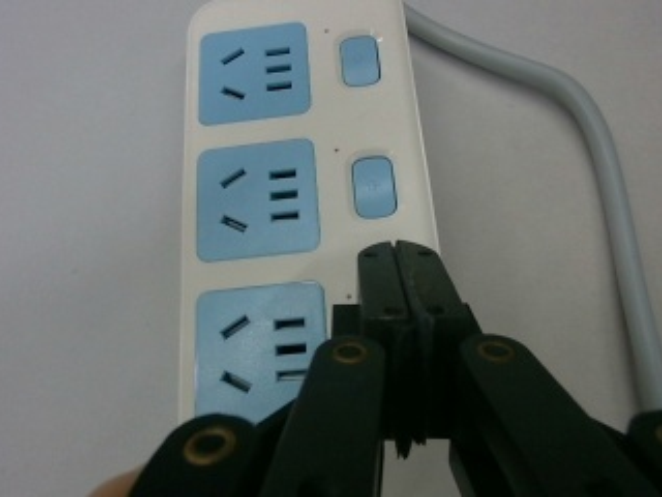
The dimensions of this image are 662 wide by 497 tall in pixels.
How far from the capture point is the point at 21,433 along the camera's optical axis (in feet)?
0.490

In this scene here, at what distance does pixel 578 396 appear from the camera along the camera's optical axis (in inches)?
5.04

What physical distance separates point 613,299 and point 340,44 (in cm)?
11.7

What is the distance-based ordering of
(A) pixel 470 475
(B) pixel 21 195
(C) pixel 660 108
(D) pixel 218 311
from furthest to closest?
(B) pixel 21 195 > (C) pixel 660 108 > (D) pixel 218 311 > (A) pixel 470 475

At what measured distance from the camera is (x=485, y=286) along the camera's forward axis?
14.1 centimetres

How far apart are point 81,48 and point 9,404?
141 mm

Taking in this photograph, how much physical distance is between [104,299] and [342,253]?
0.091m

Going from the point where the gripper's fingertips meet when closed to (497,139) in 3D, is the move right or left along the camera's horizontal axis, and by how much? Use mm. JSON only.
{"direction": "right", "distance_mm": 42}

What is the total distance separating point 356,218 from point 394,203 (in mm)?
11

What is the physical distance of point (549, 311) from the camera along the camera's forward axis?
5.36 inches

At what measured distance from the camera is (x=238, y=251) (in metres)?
0.126

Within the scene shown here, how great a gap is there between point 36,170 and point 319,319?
0.135m

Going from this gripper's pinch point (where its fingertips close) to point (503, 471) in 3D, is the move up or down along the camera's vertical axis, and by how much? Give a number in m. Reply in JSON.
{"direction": "down", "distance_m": 0.020}

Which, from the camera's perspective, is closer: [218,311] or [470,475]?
[470,475]

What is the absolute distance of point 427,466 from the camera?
0.375 ft

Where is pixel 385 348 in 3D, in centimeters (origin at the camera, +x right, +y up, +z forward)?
(0.9, -1.7, 7.6)

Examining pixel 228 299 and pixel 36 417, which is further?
pixel 36 417

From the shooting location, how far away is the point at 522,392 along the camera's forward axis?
0.060m

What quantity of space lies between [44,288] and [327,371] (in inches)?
5.48

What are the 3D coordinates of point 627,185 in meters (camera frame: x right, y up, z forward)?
(0.100, 0.021, 0.144)

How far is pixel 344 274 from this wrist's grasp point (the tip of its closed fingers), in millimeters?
15

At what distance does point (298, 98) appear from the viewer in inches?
5.42

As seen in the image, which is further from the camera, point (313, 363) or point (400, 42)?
point (400, 42)

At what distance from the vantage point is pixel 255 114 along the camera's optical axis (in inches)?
5.44

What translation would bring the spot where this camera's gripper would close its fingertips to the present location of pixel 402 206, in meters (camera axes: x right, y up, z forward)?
(0.003, 0.019, 0.012)

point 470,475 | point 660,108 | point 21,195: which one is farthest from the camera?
point 21,195

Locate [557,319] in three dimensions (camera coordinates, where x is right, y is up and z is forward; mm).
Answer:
(70, -22, 135)
